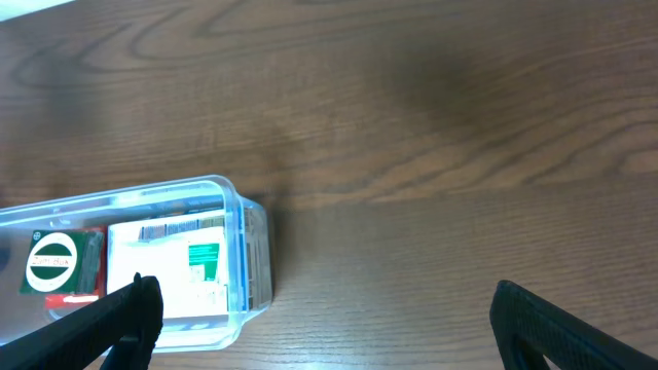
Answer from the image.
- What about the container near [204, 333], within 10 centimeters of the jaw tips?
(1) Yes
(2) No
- (2)
